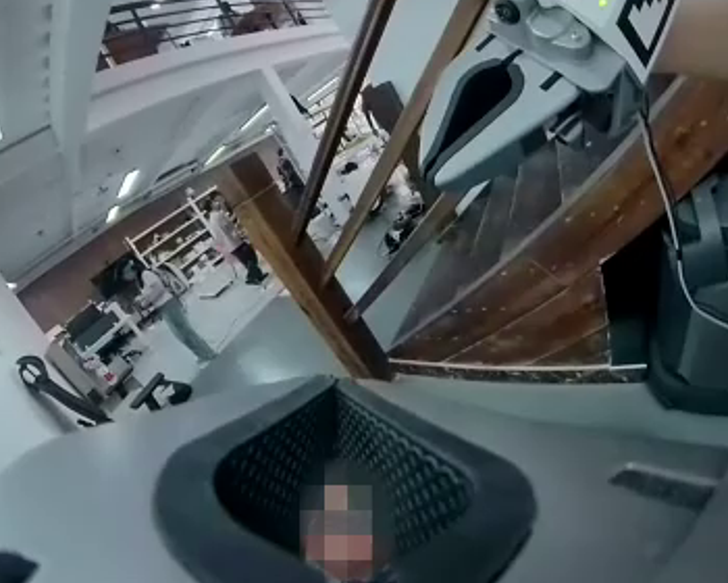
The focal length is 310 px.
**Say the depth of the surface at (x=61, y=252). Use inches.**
169.4

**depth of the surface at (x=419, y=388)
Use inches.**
60.0

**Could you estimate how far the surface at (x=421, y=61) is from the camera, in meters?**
1.646

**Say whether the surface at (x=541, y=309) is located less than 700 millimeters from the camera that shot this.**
nope

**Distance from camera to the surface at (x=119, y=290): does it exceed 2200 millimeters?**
yep

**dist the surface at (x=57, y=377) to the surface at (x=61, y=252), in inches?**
172.8

